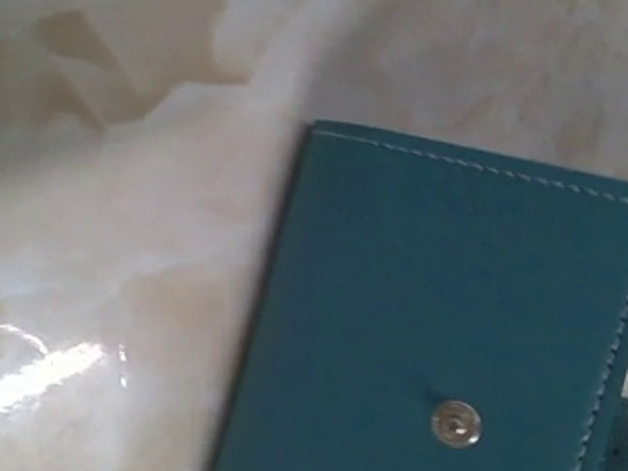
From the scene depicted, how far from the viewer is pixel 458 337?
0.148m

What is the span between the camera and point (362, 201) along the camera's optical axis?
158 mm

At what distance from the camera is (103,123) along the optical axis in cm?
12.7

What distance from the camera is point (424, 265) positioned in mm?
152

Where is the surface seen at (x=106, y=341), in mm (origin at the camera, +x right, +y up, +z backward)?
(-38, -20, -136)

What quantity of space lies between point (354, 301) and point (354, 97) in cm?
5.0

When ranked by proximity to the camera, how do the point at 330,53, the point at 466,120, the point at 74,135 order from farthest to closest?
the point at 466,120
the point at 330,53
the point at 74,135

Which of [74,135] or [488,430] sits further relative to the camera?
[488,430]

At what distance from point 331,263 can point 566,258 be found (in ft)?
0.152

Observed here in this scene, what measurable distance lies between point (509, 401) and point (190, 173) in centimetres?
7.5

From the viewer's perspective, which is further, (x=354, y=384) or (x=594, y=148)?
(x=594, y=148)

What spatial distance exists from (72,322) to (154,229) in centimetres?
2.3

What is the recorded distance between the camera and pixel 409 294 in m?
0.152

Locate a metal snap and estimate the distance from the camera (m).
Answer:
(458, 426), 0.145 m

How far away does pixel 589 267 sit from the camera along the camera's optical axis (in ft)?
0.463

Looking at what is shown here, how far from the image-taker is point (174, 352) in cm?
14.9

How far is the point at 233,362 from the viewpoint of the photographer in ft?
0.532

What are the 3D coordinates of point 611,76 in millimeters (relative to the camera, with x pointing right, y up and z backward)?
(112, 59, -287)
